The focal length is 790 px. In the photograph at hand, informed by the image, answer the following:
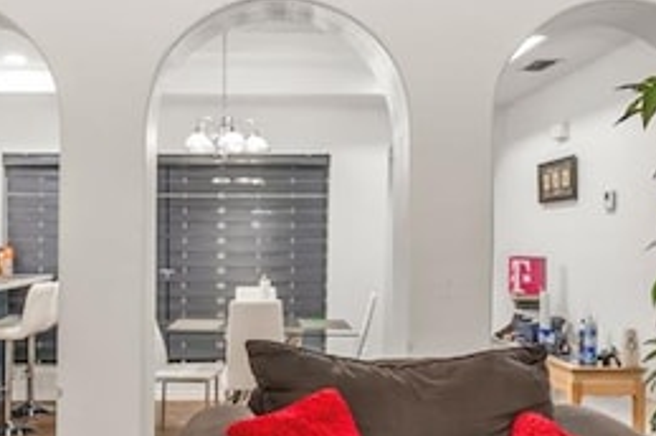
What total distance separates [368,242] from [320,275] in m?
0.49

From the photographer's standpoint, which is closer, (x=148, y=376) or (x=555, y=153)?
(x=148, y=376)

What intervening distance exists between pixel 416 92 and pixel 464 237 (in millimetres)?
579

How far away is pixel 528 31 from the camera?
311 centimetres

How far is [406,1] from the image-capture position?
3.08 m

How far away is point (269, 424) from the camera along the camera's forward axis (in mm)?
2196

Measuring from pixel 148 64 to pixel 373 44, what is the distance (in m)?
0.87

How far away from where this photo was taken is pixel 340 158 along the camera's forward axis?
6649 mm

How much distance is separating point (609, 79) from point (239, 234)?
3036mm

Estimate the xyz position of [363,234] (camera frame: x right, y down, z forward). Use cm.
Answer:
(28, 15, 665)

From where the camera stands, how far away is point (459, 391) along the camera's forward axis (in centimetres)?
258

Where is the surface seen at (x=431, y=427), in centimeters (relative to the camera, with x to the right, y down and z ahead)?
(33, 68, 252)

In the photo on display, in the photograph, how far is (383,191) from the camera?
6680mm

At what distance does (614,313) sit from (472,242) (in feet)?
7.28

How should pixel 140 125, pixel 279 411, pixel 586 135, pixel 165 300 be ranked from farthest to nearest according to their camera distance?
pixel 165 300 > pixel 586 135 > pixel 140 125 > pixel 279 411

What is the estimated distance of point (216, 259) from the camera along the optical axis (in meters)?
6.52

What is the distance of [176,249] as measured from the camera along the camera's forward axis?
649 centimetres

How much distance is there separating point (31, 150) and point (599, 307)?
4526 millimetres

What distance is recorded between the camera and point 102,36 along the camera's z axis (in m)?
2.95

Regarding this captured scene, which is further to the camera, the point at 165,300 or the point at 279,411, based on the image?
the point at 165,300

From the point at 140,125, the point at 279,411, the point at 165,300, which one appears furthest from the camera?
the point at 165,300

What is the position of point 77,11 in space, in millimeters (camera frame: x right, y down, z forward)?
(-948, -770, 2951)

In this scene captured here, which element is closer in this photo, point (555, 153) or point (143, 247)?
point (143, 247)
